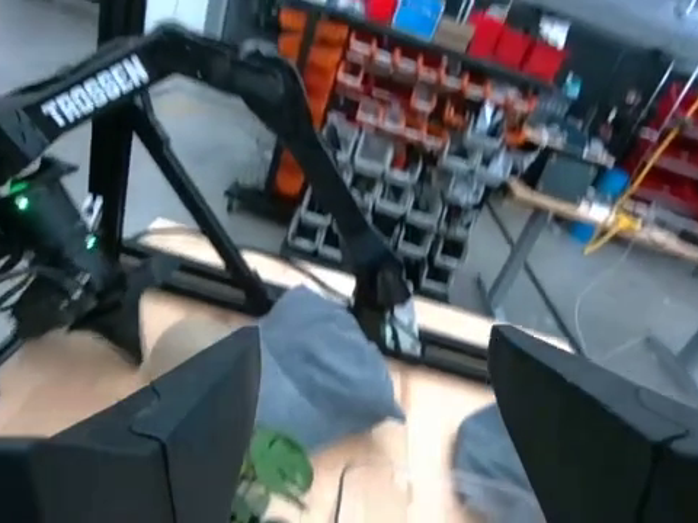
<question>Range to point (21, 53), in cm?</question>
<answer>About 357.0 centimetres.</answer>
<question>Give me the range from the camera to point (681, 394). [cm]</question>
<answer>About 263.8 centimetres.</answer>
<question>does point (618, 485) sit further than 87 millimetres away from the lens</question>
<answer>No.</answer>
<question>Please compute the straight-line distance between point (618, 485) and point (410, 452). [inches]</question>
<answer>About 19.1 inches.</answer>
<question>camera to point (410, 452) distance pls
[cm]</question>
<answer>About 51.5 centimetres.</answer>
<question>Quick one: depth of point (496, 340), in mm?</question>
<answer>About 102 millimetres.</answer>
